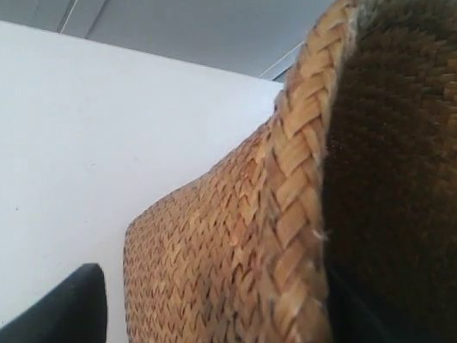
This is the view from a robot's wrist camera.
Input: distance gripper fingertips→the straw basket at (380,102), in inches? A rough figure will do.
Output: Roughly 7 inches
